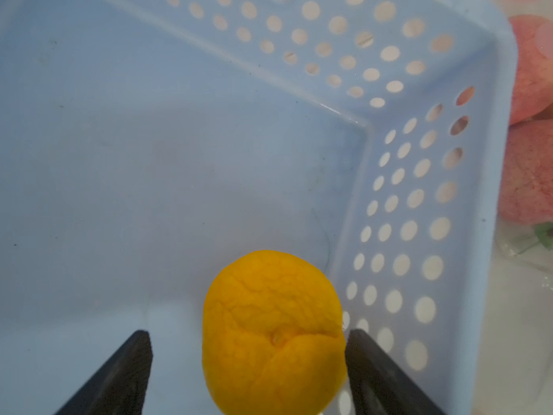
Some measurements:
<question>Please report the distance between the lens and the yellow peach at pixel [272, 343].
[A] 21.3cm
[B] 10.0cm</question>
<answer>B</answer>
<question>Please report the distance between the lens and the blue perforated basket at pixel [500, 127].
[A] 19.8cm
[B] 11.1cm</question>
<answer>B</answer>
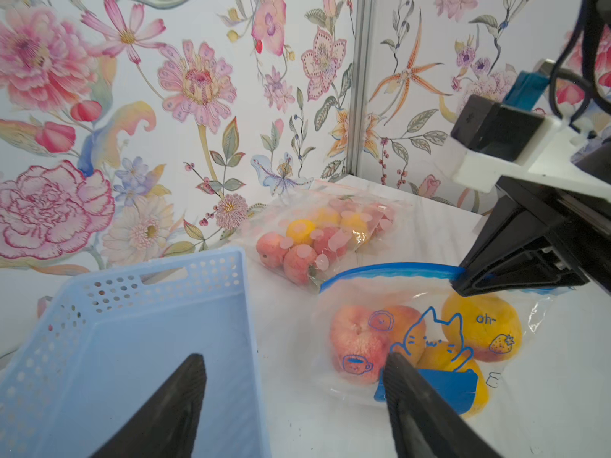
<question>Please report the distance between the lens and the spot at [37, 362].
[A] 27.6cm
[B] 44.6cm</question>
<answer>A</answer>
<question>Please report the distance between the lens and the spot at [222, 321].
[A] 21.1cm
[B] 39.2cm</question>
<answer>B</answer>
